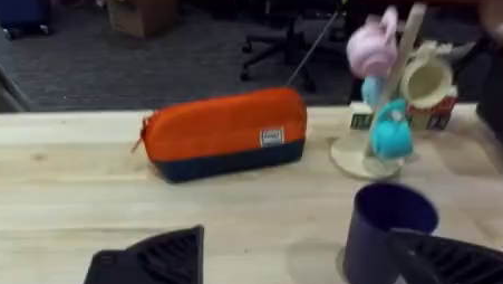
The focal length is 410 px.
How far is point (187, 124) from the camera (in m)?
0.538
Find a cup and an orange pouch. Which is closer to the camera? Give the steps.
Cup: pixel (390, 207), depth: about 42.4 cm
Orange pouch: pixel (216, 135), depth: about 54.8 cm
Depths: 42.4 < 54.8
Closer: cup
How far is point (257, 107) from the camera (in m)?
0.547
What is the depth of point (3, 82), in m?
1.357
